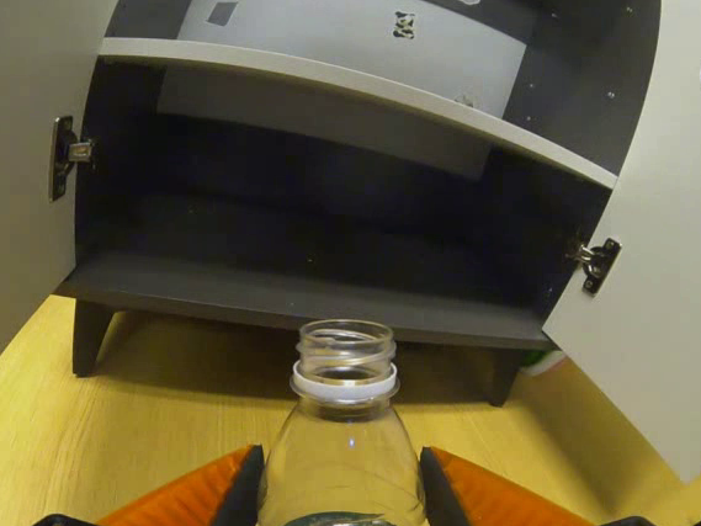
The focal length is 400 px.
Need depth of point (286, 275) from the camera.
0.326 m.

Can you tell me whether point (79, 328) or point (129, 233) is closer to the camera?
Point (79, 328).

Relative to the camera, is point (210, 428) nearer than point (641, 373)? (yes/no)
No.

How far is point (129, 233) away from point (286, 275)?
0.155 m.

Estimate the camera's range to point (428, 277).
0.394 m.

